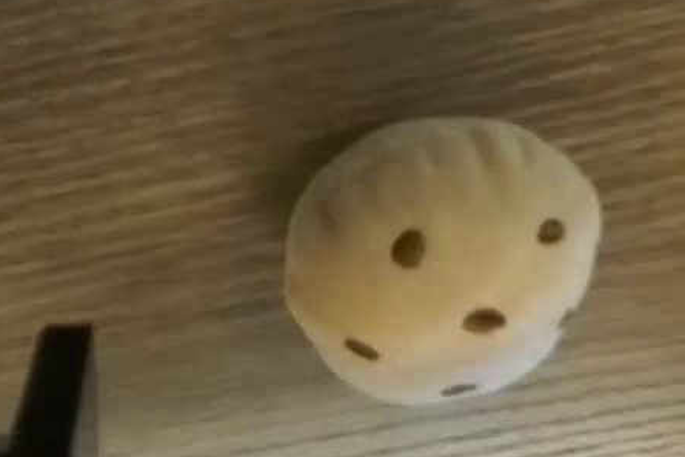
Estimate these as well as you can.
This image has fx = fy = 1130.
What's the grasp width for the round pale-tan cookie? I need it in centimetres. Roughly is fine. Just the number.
5
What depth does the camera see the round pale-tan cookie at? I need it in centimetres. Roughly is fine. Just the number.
17
